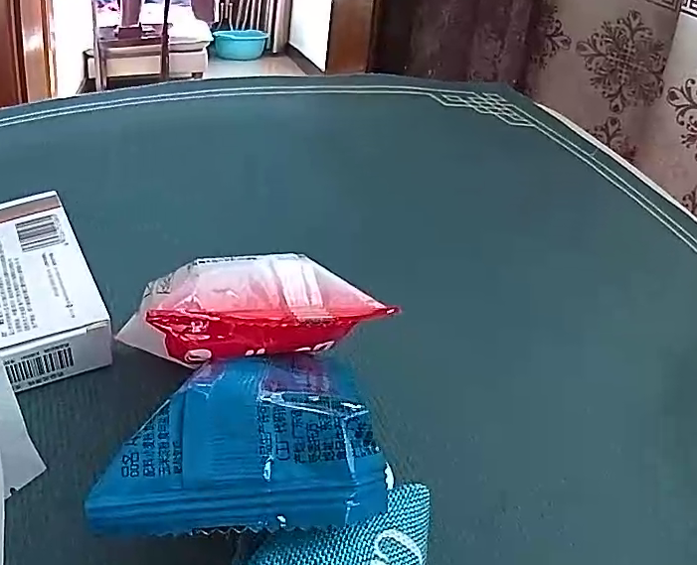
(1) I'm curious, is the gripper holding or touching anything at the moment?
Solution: No gripper fingers can be made out in the photo, and nothing is clearly being held.
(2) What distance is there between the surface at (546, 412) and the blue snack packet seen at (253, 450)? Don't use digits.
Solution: one hundred thirty-six millimetres
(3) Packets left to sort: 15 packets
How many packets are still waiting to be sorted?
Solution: There are 15 packets left to sort.
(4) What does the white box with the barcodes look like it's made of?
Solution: Thin cardboard
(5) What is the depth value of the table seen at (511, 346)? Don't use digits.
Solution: two hundred thirty-eight millimetres
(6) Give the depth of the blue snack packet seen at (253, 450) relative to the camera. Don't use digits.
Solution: one hundred nine millimetres
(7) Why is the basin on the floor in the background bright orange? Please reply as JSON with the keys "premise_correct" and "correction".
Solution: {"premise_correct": false, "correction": "The basin in the background is turquoise, not orange."}
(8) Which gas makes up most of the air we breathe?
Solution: Nitrogen
